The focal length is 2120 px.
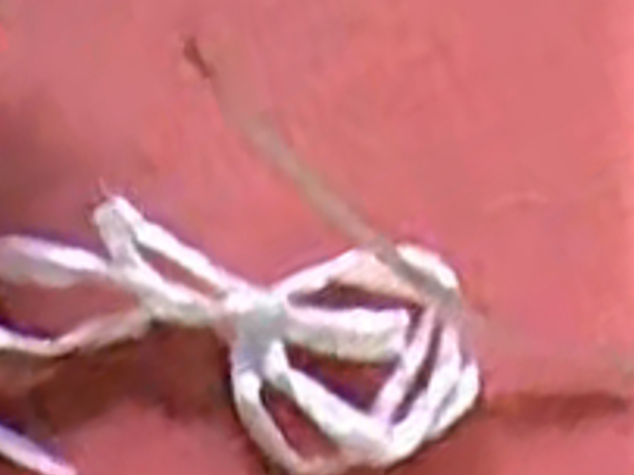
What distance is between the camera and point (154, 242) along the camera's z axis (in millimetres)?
908

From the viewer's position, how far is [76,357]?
0.88 m

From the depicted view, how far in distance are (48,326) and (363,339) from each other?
13.3cm

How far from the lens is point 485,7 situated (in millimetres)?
1063

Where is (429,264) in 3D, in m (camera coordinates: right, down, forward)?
(0.049, 0.012, 0.928)

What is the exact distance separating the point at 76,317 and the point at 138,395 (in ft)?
0.16

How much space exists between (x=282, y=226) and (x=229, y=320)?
0.07 m

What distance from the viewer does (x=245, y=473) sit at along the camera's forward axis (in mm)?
851

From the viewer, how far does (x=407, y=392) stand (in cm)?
88.7

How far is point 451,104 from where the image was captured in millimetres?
1009

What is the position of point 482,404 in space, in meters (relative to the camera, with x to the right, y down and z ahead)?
(0.070, 0.071, 0.905)

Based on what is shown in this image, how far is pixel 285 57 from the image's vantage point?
1.03m

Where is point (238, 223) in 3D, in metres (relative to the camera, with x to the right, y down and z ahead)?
(-0.035, -0.006, 0.945)

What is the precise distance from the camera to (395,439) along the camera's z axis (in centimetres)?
87.1

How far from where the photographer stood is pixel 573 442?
90.7cm
